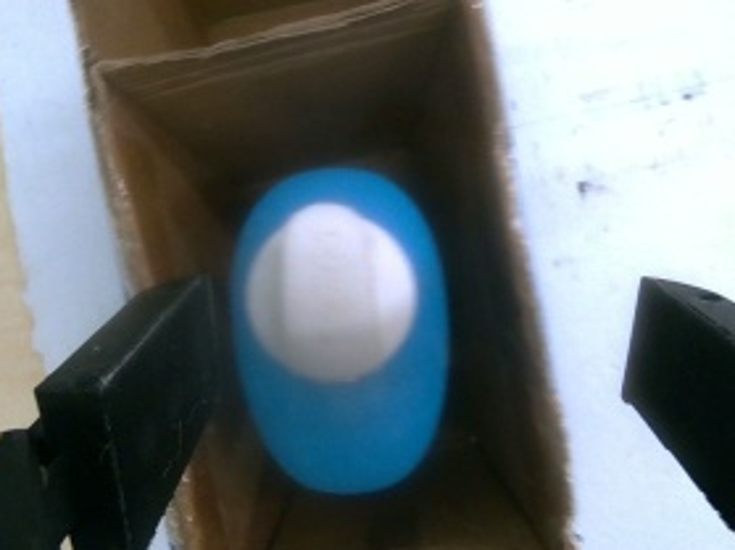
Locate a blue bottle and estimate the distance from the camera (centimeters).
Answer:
(341, 330), 10.5 centimeters

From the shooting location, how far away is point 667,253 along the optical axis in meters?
0.30

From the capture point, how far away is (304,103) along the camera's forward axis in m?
0.19

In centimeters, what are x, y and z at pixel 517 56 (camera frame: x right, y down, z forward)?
(8.0, -11.7, 30.9)

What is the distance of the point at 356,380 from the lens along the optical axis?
0.11m

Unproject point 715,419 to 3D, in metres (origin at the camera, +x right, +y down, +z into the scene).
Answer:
(0.050, 0.021, 0.082)

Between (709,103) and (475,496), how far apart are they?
0.25 metres

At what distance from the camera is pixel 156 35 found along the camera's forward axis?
0.677 ft

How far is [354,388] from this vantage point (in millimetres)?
120

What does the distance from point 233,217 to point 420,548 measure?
0.16m

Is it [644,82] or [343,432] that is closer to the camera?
[343,432]

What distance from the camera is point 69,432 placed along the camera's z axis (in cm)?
6.7

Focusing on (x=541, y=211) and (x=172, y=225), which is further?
(x=541, y=211)

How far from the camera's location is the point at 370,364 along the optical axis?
10.9 cm

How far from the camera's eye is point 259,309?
107 mm

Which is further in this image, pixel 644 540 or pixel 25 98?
pixel 25 98

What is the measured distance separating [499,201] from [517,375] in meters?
0.04

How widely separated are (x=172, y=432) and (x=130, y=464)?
0.01 m
